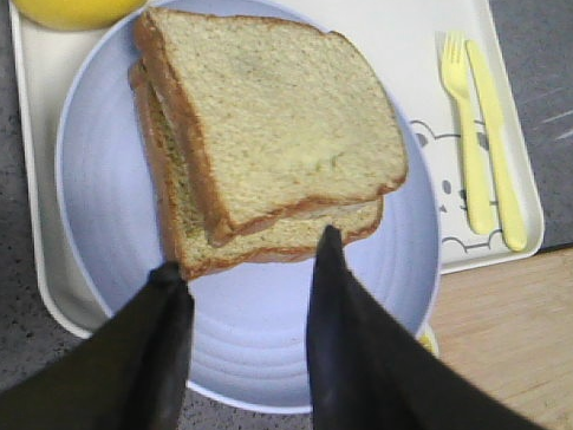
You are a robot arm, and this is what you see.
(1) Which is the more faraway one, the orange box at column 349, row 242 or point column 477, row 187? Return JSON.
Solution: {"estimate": null}
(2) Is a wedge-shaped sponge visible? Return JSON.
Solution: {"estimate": false}
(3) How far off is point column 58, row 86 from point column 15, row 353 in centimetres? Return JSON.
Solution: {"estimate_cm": 12.7}
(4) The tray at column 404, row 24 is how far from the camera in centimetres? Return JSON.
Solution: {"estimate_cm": 44.0}
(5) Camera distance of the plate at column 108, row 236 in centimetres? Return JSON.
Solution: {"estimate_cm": 26.1}
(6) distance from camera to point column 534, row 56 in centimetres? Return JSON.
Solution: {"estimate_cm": 53.8}
